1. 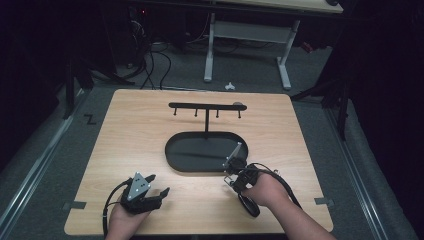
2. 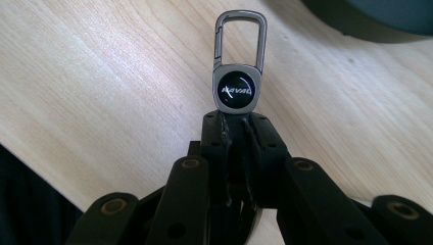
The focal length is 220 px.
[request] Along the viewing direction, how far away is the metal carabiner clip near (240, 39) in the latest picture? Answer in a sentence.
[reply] The camera is 127 millimetres from the metal carabiner clip near (240, 39) in the latest picture.
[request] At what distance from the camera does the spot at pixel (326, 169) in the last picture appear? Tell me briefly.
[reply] Depth: 143 millimetres.
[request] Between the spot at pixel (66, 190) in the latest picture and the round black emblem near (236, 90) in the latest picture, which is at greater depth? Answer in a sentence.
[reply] That would be the spot at pixel (66, 190) in the latest picture.
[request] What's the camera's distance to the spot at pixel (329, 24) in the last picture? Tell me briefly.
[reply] Around 120 millimetres.
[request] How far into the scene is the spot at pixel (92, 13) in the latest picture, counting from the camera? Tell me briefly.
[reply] 127 millimetres.
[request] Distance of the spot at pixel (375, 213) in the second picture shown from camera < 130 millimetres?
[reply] Yes.
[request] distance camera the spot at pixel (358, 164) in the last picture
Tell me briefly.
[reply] 141 millimetres, roughly.
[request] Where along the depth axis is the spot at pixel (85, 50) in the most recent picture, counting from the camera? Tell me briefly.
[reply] About 132 millimetres.
